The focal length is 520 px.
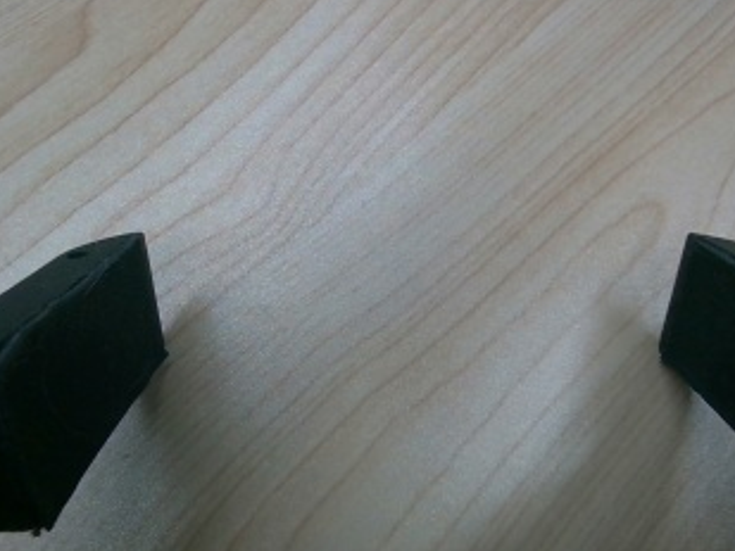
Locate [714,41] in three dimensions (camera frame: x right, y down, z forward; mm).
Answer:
(84, -57, 122)

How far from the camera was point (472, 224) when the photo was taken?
0.105 metres

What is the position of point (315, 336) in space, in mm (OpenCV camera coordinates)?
(-10, 11, 97)

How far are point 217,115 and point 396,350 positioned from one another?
0.065 metres

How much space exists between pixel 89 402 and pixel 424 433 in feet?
0.173

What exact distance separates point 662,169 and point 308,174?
0.076 metres

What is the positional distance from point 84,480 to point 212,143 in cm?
6.9

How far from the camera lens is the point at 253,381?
94 mm

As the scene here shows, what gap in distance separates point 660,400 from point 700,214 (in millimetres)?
41

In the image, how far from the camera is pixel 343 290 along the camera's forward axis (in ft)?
0.327

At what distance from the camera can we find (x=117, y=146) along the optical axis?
11.2 cm

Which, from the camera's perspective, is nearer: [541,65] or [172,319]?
[172,319]

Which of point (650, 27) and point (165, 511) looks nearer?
point (165, 511)

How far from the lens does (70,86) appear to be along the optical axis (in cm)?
11.8

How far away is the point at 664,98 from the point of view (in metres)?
0.116

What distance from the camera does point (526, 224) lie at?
0.343ft

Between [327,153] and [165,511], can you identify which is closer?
[165,511]

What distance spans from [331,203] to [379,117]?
2.4 centimetres

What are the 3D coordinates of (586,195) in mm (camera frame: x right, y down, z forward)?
(46, -17, 107)

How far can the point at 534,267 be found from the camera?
0.101 metres

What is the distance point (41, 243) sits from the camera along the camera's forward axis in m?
0.104
